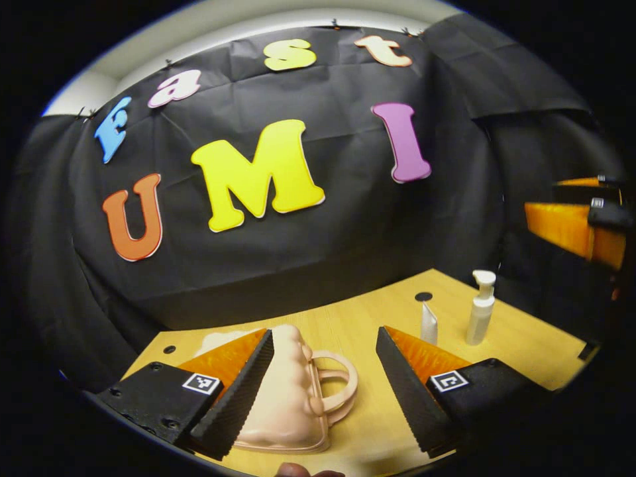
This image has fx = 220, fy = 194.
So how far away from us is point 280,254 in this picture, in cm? 49.0 cm.
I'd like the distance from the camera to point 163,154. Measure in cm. 41.4 cm.
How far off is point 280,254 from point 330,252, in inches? 4.7 in.
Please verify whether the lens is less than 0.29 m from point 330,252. Nope.
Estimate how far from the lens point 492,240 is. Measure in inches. 21.4 in.
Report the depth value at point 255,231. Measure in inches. 18.7 in.
